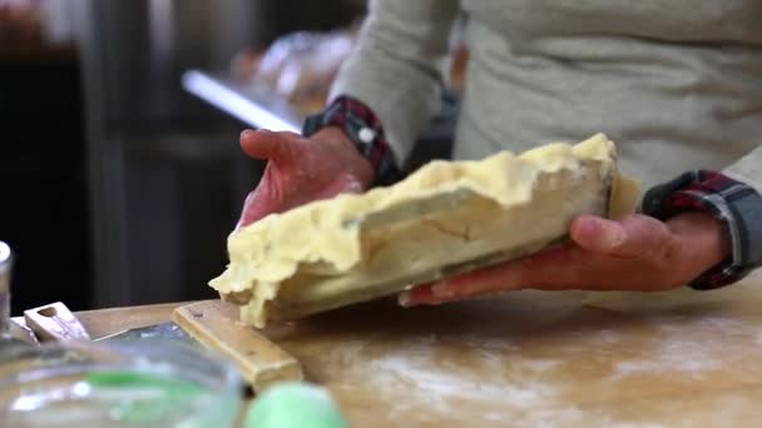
**The raw pie dough at (420, 228): how long? A rough figure will do. Spell it out.**
Two hundred sixty millimetres.

**distance camera the raw pie dough at (420, 228)
A rough figure will do. Spell it out.**
One thousand twenty-one millimetres.

